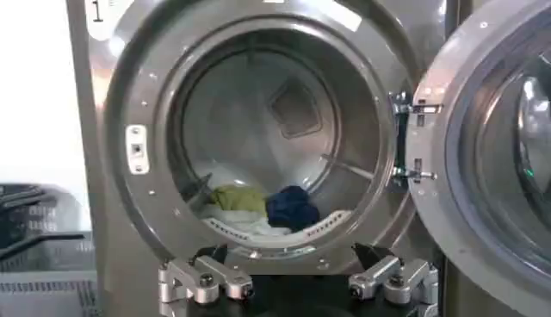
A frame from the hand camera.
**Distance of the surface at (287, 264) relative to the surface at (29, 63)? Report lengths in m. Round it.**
0.11 meters

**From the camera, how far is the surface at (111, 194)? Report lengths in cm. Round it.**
4 centimeters

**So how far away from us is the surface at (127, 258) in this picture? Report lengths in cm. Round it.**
4 centimeters

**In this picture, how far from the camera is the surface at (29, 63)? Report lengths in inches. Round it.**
4 inches

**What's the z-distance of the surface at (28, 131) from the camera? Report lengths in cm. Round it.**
10 centimeters

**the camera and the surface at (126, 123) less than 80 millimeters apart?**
Yes

